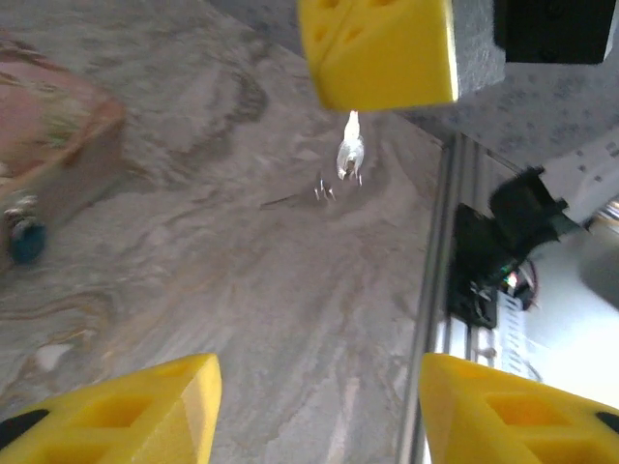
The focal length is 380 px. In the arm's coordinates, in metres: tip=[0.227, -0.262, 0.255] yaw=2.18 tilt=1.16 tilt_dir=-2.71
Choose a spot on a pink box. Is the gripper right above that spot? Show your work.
Pink box: at (58, 134)
Where the gripper would land: below the image
Gap right in the image ≈ -0.148 m
Gap up in the image ≈ 0.203 m
Image right, in the arm's axes = (cos(yaw), sin(yaw)) = (cos(2.18), sin(2.18)) = (-0.572, 0.820)
Image up, in the arm's axes = (-sin(yaw), cos(yaw)) = (-0.820, -0.572)
Move = gap right × image right + gap up × image up = -0.148 × (-0.572, 0.820) + 0.203 × (-0.820, -0.572) = (-0.082, -0.237) m
Target = tip + move = (0.227, -0.262) + (-0.082, -0.237) = (0.145, -0.499) m
Length of the move = √((-0.082)² + (-0.237)²) = 0.251 m
Lined up (within 0.02 m)? 0.251 ≥ 0.02, so no
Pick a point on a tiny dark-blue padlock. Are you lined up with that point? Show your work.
Tiny dark-blue padlock: at (24, 239)
Where the gripper would land: below the image
Gap right in the image ≈ -0.152 m
Gap up in the image ≈ 0.138 m
Image right, in the arm's axes = (cos(yaw), sin(yaw)) = (cos(2.18), sin(2.18)) = (-0.572, 0.820)
Image up, in the arm's axes = (-sin(yaw), cos(yaw)) = (-0.820, -0.572)
Move = gap right × image right + gap up × image up = -0.152 × (-0.572, 0.820) + 0.138 × (-0.820, -0.572) = (-0.026, -0.204) m
Target = tip + move = (0.227, -0.262) + (-0.026, -0.204) = (0.201, -0.466) m
Length of the move = √((-0.026)² + (-0.204)²) = 0.206 m
Lined up (within 0.02 m)? 0.206 ≥ 0.02, so no
